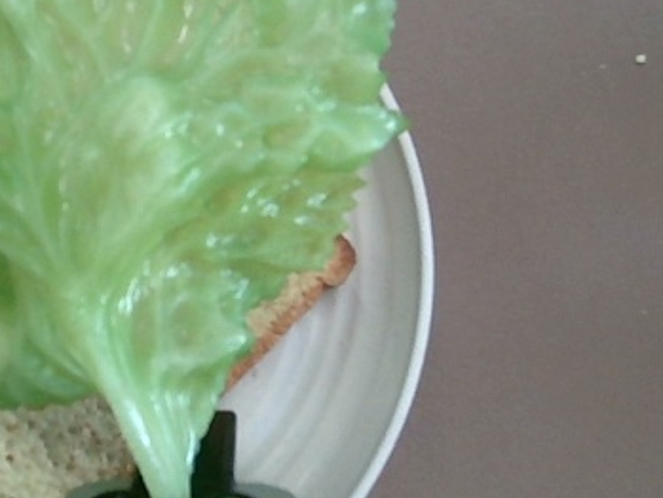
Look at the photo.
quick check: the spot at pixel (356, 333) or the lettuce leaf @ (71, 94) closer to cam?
lettuce leaf @ (71, 94)
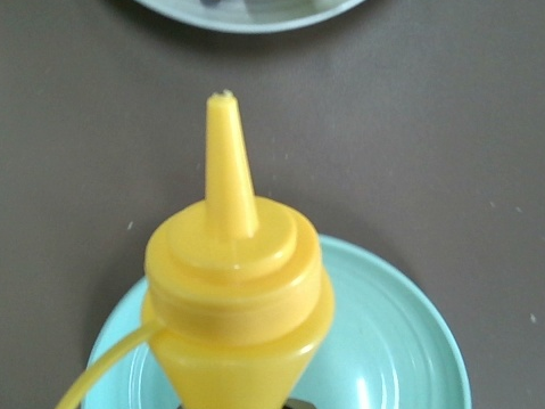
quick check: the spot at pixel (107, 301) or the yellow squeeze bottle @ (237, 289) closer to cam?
yellow squeeze bottle @ (237, 289)
